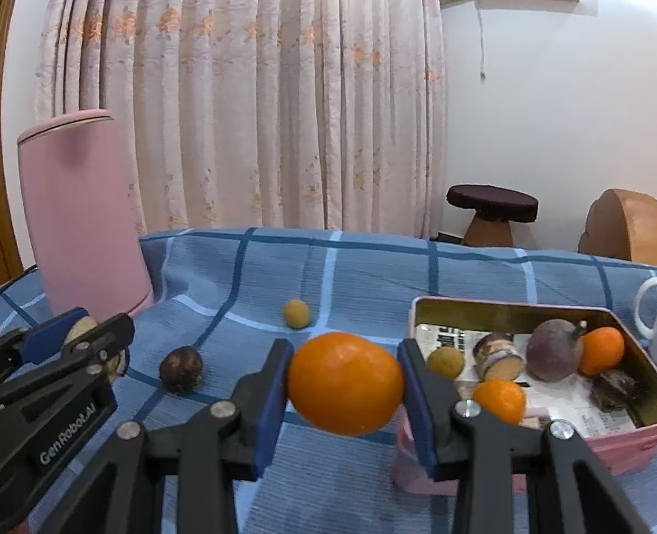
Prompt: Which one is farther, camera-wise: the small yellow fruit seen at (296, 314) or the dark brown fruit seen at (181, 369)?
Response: The small yellow fruit.

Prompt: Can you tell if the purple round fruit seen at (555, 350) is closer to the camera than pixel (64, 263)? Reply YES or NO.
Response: YES.

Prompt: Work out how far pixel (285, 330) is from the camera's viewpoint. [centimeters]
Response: About 30.4 centimeters.

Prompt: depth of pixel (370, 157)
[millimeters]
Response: About 1689 millimeters.

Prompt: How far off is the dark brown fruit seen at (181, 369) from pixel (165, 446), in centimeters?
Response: About 17.0 centimeters.

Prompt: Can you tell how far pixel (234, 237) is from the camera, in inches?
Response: About 14.6 inches.

